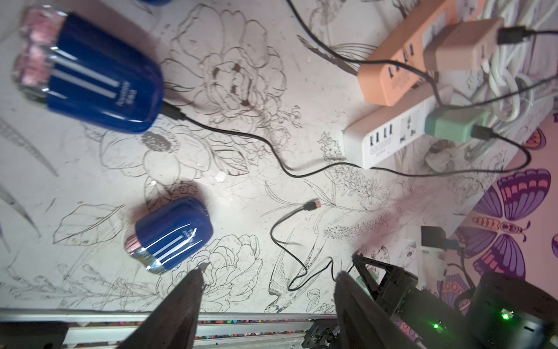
(1) Determine whether the green adapter near (448, 124) is within 10 cm of the end-effector fingertips. (yes/no)
Solution: No
(2) Determine whether the white power strip near (380, 133) is within 34 cm of the end-effector fingertips. (yes/no)
Solution: Yes
(3) Determine whether the orange power strip near (386, 81) is within 34 cm of the end-effector fingertips. (yes/no)
Solution: Yes
